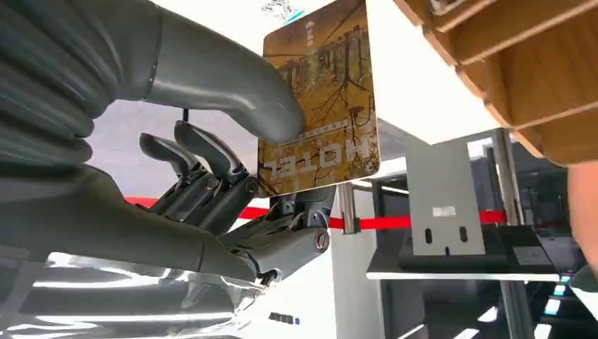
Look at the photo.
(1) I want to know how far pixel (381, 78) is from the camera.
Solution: Approximately 12.9 inches.
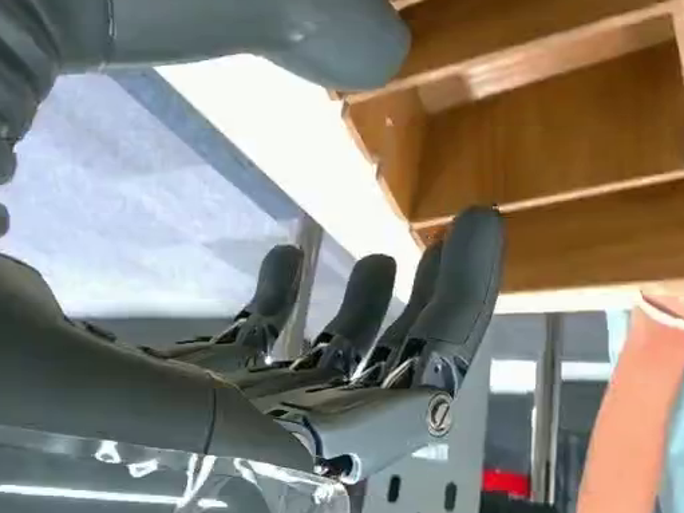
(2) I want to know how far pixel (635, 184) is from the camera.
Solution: Approximately 6.8 inches.
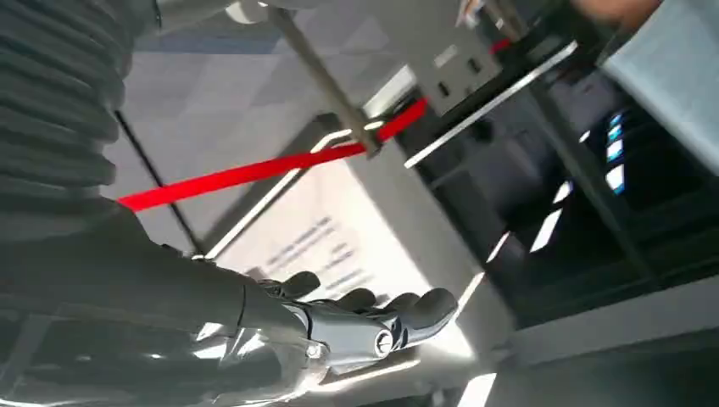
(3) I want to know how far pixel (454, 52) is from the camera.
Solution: Approximately 40.1 inches.
